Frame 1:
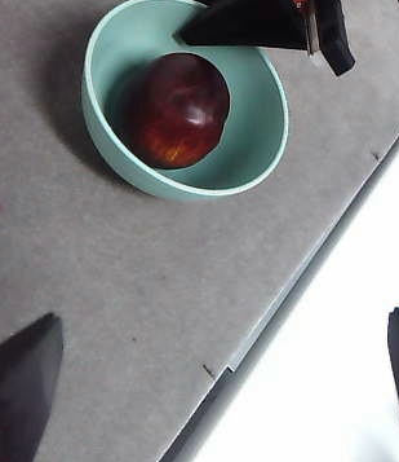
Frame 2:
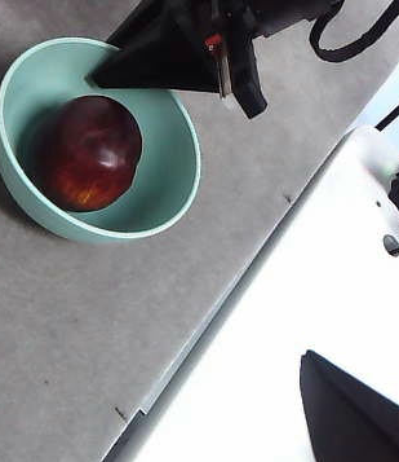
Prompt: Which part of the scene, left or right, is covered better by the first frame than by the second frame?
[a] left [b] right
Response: a

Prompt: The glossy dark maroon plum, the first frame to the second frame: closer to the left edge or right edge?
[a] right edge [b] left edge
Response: b

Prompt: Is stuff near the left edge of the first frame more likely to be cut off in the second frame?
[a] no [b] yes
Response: b

